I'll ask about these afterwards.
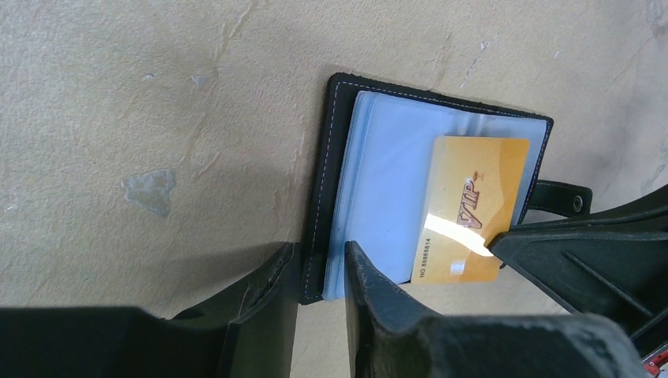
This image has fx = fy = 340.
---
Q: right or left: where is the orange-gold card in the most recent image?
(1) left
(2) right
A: 2
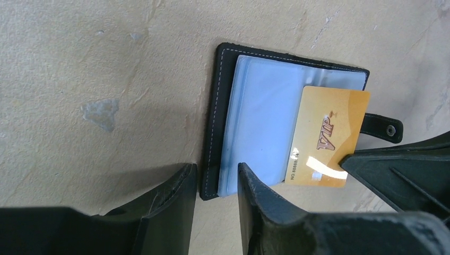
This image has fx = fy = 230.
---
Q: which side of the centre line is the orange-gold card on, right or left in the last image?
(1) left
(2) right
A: 2
